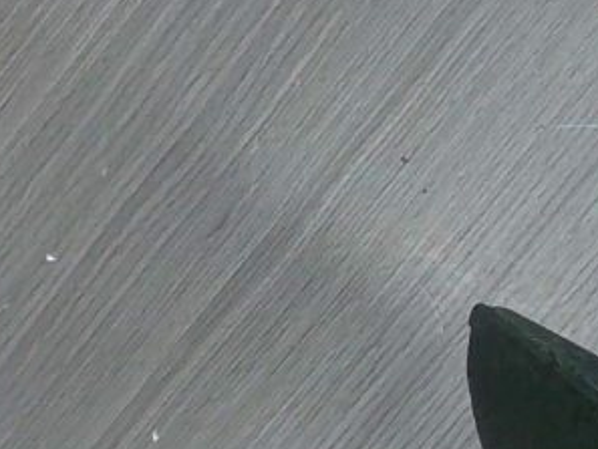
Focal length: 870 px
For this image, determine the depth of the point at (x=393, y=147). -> 30.0cm
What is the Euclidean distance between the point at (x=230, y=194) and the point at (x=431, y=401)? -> 9.7cm
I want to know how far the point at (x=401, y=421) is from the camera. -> 29.5cm
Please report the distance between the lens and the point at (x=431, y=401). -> 29.5cm
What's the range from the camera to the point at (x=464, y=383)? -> 29.5cm
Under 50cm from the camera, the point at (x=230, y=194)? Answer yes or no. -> yes
